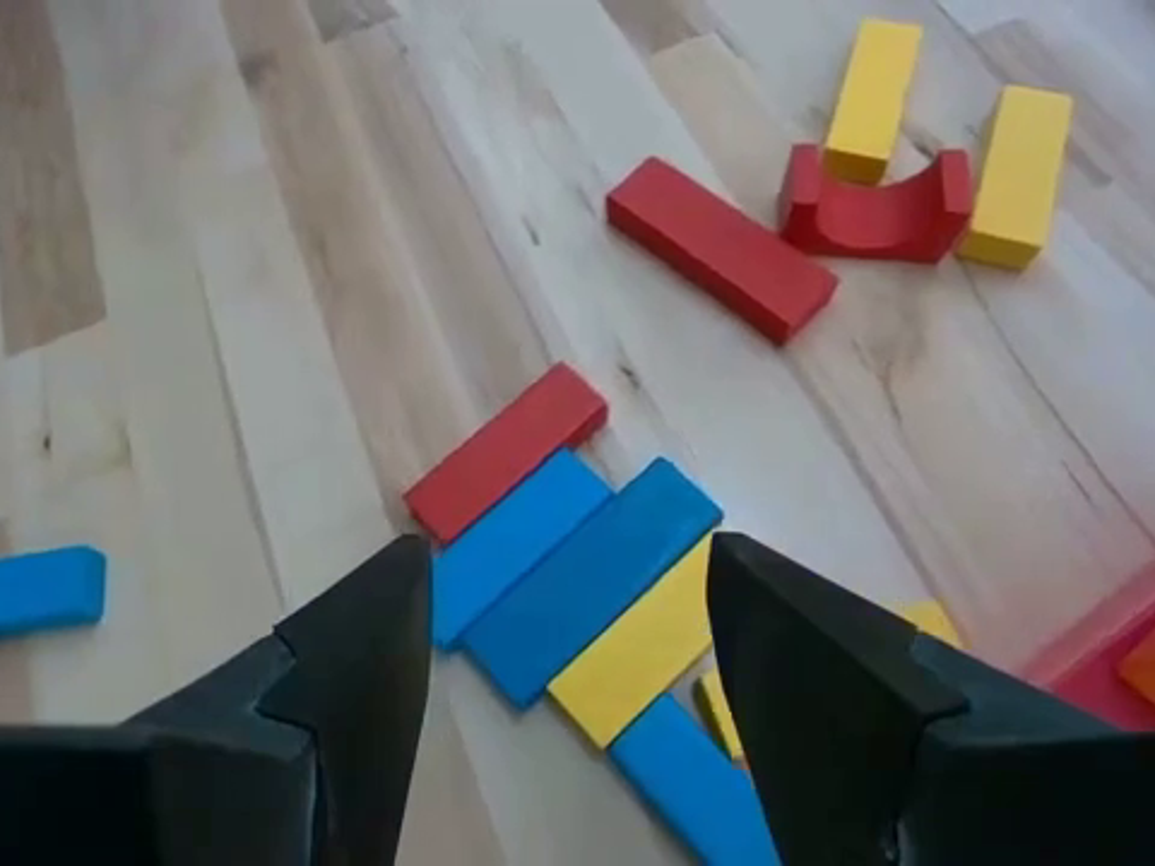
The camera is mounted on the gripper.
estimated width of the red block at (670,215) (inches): 1.2
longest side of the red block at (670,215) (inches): 3.6
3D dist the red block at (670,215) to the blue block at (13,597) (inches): 10.9
